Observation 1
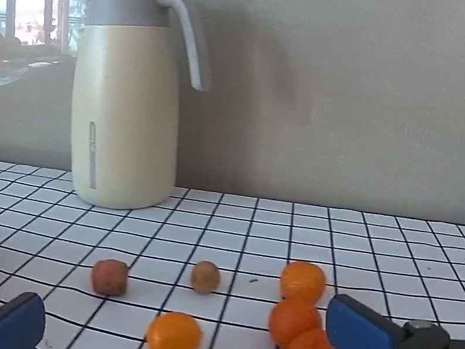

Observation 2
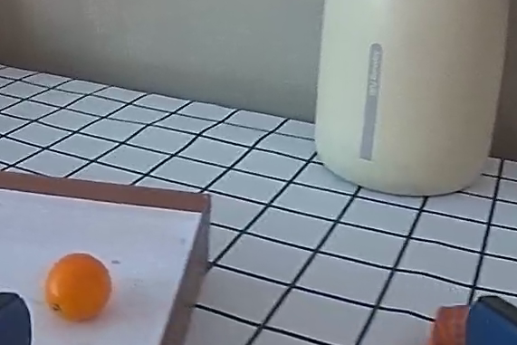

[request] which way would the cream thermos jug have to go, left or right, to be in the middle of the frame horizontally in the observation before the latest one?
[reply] Right.
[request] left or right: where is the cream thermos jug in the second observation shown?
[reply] Right.
